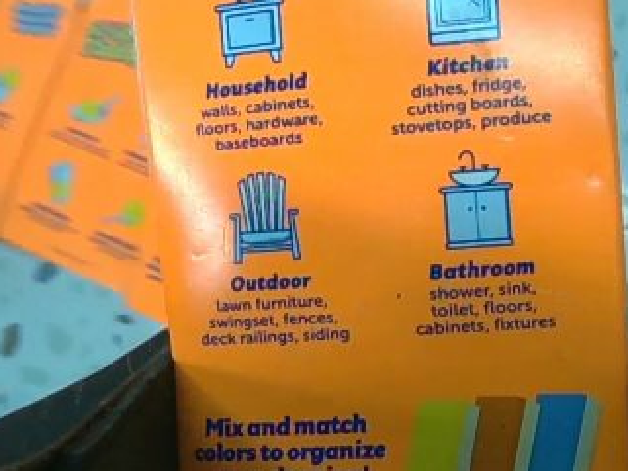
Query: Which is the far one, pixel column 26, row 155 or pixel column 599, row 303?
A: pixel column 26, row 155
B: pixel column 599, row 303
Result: A
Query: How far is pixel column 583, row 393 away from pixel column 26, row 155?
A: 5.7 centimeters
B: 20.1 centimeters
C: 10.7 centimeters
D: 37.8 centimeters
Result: D
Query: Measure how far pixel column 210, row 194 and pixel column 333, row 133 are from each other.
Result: 2.0 centimeters
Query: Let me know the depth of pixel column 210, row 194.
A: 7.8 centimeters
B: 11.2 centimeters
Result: B
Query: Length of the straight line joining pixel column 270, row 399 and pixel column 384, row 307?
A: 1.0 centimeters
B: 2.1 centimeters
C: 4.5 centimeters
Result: B
